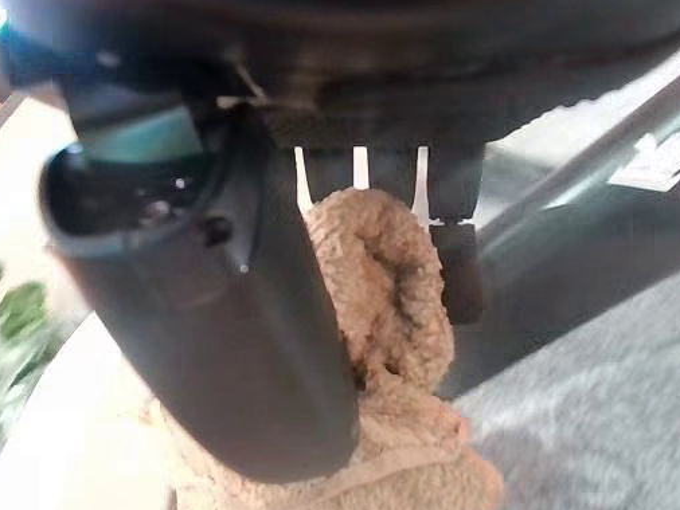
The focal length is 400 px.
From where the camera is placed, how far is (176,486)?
11.2 centimetres

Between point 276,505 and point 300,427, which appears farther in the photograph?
point 276,505

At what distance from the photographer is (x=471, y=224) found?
0.391 ft

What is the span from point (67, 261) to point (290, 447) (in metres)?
0.049

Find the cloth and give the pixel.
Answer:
(387, 422)

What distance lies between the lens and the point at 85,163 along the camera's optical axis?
56mm

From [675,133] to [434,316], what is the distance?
133 millimetres

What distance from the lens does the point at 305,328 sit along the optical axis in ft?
0.210

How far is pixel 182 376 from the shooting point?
0.205ft

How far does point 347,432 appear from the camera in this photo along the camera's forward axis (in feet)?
0.263

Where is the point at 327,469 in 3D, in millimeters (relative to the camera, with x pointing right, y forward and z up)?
(-2, 82, -43)

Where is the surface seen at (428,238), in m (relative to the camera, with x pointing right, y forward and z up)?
(0.021, 0.095, 0.004)

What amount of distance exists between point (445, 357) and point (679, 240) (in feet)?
0.373

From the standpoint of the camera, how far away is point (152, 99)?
0.052 metres

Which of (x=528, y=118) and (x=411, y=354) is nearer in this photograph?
(x=528, y=118)

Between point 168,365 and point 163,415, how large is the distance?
0.060 metres

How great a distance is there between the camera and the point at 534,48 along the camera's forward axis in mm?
51

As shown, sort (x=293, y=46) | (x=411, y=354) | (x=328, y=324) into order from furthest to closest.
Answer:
(x=411, y=354), (x=328, y=324), (x=293, y=46)
